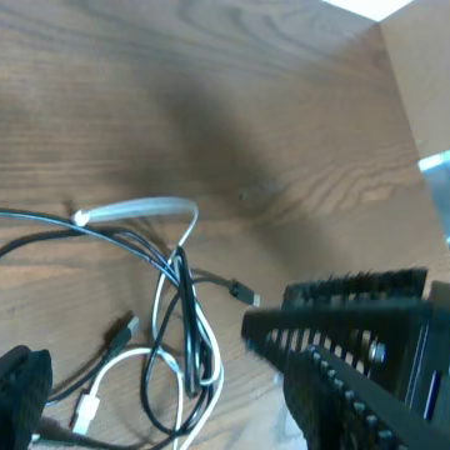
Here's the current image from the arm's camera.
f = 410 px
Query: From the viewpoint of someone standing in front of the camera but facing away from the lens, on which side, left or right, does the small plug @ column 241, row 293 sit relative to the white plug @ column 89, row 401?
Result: right
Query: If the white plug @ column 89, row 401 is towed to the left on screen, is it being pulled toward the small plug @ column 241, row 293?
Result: no
